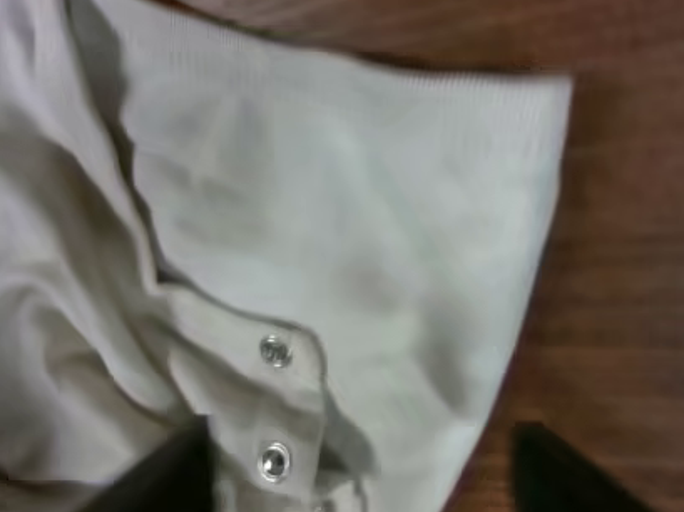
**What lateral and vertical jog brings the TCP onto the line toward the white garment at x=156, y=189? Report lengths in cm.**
5.9 centimetres to the left and 2.5 centimetres up.

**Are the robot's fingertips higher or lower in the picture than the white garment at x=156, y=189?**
Lower.

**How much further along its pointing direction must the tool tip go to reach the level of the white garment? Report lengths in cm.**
Approximately 6.4 centimetres.

